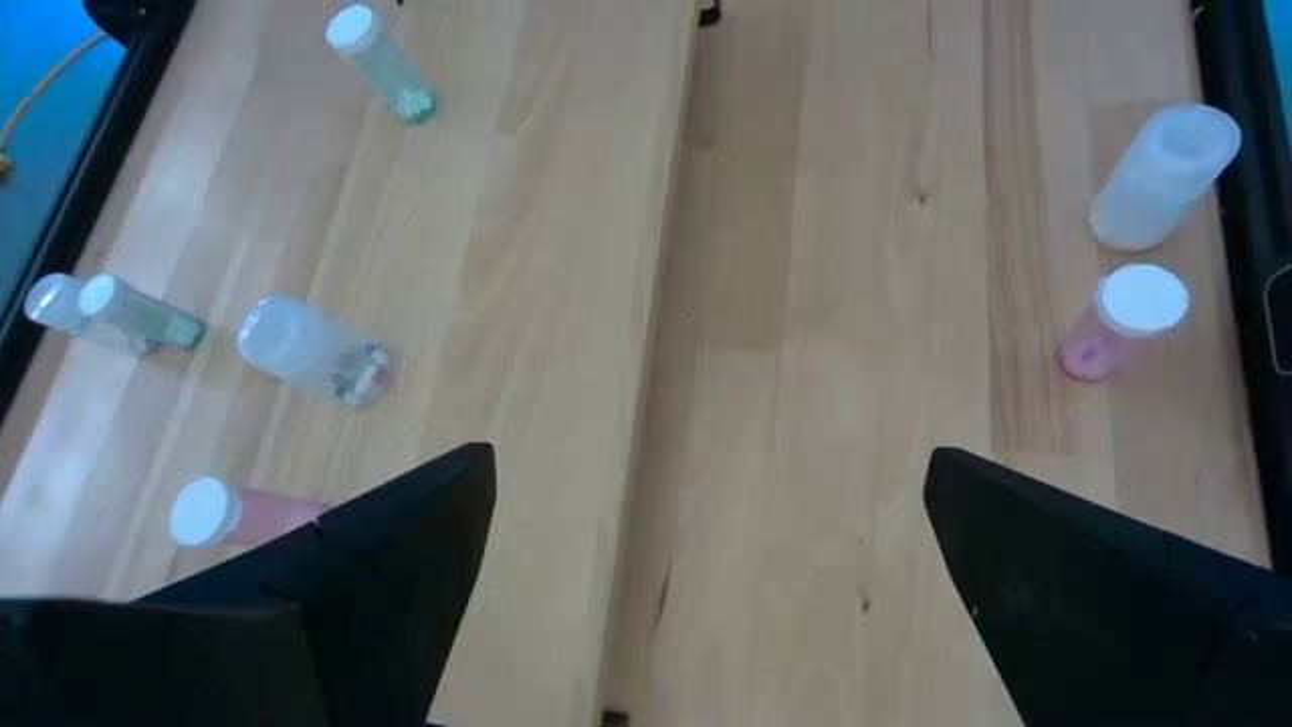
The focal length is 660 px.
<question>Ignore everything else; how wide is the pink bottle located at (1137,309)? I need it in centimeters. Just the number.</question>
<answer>2.7</answer>
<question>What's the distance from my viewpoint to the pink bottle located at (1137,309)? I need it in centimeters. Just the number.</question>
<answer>23.2</answer>
